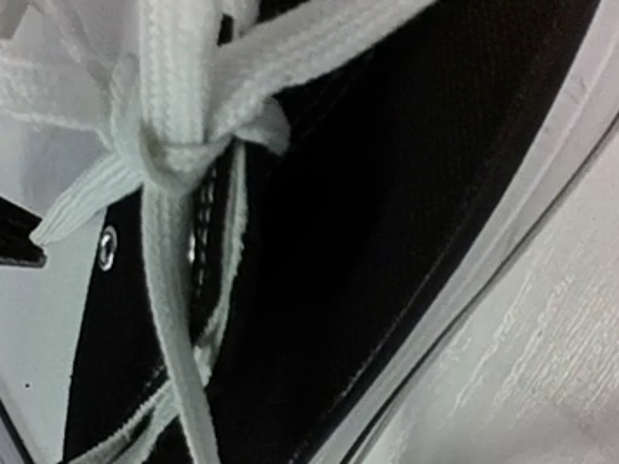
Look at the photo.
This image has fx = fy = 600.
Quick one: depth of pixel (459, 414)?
Looks like 4.0 inches.

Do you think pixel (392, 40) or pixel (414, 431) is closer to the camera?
The nearer one is pixel (392, 40).

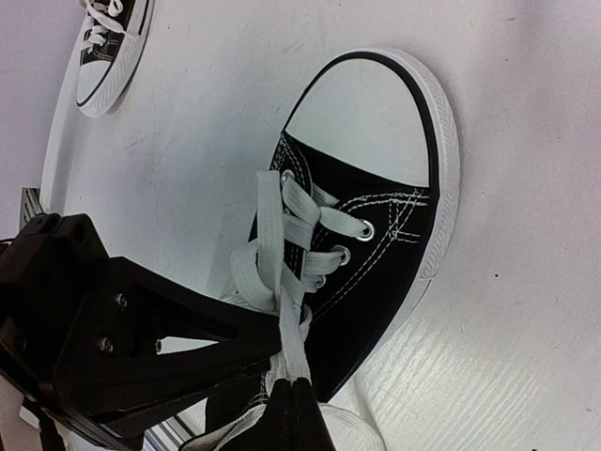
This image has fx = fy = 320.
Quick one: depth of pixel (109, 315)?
Looks like 4.1 inches.

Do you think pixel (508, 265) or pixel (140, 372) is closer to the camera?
The nearer one is pixel (140, 372).

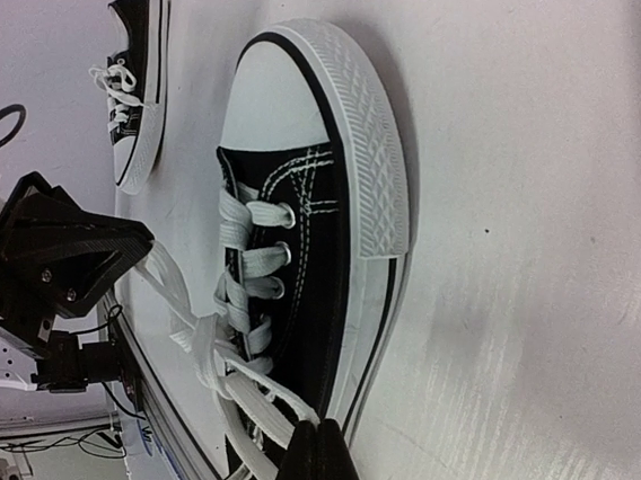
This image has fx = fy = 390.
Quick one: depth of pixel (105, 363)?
Looks like 19.4 inches.

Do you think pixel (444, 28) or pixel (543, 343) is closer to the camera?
The nearer one is pixel (543, 343).

